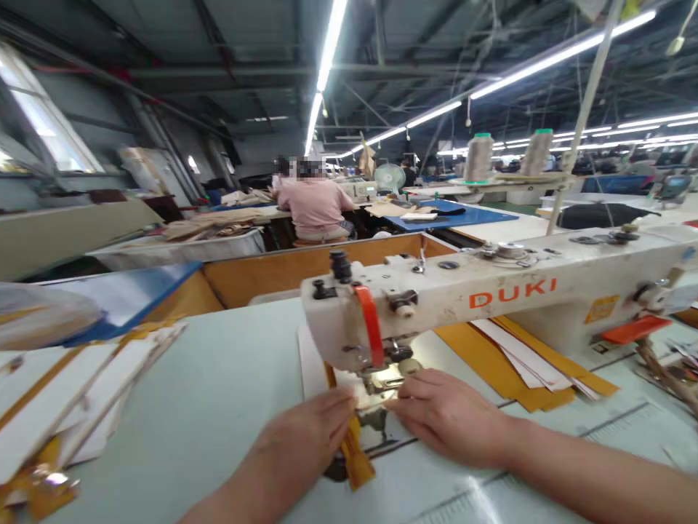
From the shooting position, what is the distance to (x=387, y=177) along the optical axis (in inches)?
88.18

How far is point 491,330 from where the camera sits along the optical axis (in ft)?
1.132

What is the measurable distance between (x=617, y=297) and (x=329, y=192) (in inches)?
59.69

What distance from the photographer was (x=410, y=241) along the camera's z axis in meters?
1.058

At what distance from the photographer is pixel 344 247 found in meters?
1.041

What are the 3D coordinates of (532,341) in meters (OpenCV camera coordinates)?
(0.271, 0.157, 0.306)

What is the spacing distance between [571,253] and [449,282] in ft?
0.523

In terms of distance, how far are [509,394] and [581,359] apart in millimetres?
144

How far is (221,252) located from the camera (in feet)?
4.608

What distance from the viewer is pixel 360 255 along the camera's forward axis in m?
1.049

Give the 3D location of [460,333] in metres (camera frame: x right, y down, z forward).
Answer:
(0.185, 0.158, 0.366)

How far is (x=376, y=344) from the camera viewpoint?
17.5 cm

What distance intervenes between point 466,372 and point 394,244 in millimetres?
807

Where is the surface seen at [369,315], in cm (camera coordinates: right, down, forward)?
(1.5, 5.0, 16.6)

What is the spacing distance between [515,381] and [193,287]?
1.043 m

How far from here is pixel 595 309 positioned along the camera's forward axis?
0.812ft

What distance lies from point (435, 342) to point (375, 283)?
0.245m

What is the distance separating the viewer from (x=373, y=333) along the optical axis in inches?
6.70
